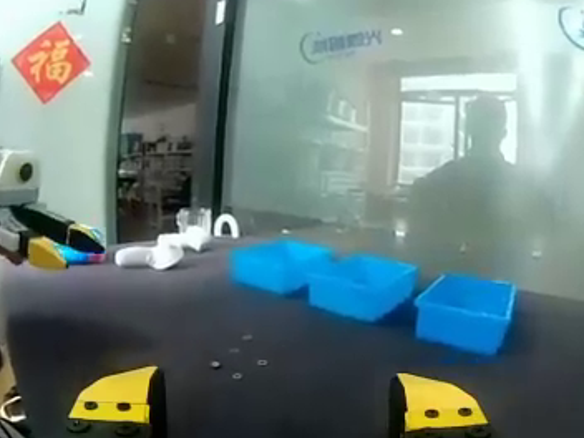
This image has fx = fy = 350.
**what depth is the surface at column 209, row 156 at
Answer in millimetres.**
1060 millimetres

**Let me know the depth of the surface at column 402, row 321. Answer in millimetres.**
457 millimetres

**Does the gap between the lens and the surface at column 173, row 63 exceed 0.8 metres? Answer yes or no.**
yes

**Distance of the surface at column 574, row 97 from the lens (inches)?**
18.6 inches

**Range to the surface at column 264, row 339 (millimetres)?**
389 millimetres

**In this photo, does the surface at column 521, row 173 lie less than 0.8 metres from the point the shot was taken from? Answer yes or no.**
yes

